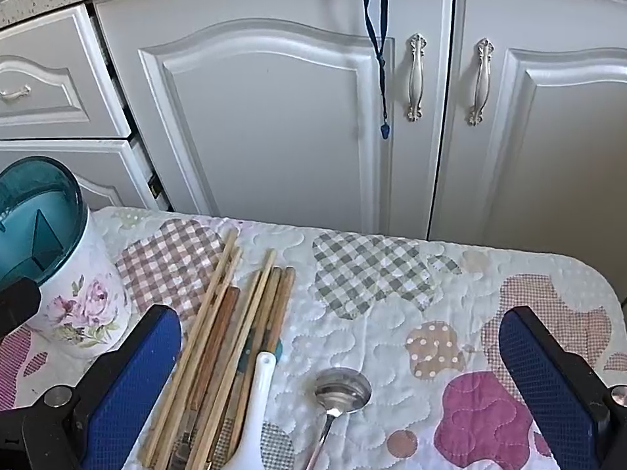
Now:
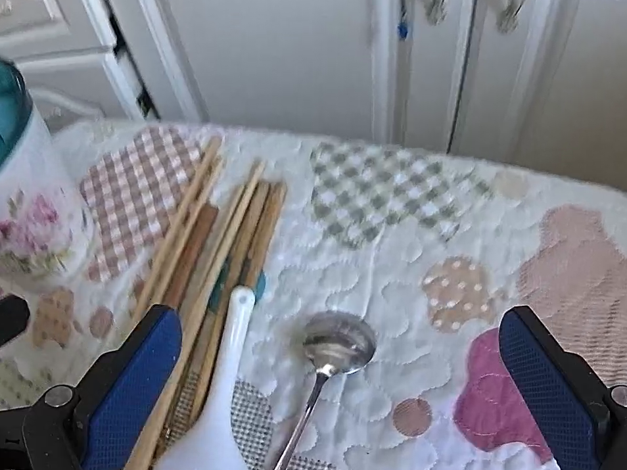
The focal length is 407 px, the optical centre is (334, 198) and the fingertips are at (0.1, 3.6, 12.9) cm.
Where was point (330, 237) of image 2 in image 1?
[332, 311]
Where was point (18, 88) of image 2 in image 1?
[73, 190]
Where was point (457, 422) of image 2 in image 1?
[437, 446]
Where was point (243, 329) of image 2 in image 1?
[267, 383]
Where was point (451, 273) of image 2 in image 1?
[427, 334]
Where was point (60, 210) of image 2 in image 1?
[109, 290]
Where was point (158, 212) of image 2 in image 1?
[189, 293]
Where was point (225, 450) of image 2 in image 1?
out of view
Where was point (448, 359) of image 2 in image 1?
[428, 399]
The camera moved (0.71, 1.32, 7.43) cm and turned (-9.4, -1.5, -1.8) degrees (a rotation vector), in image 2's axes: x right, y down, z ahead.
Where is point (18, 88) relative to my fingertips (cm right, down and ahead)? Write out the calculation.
In image 1: (73, 190)
Lens distortion: too large to triangulate
Depth ≈ 19.3 cm
Right of the camera ≈ -20.1 cm
Down from the camera ≈ -7.0 cm
Offset = (right, down, depth) - fingertips = (-20.1, -7.0, 19.3) - (0.1, 3.6, 12.9) = (-20.2, -10.6, 6.4) cm
Between the fingers? no
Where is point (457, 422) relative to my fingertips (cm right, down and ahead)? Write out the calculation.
In image 1: (437, 446)
Lens distortion: too large to triangulate
Depth ≈ 18.9 cm
Right of the camera ≈ 6.6 cm
Down from the camera ≈ 12.1 cm
Offset = (right, down, depth) - fingertips = (6.6, 12.1, 18.9) - (0.1, 3.6, 12.9) = (6.5, 8.5, 6.0) cm
Between the fingers? no
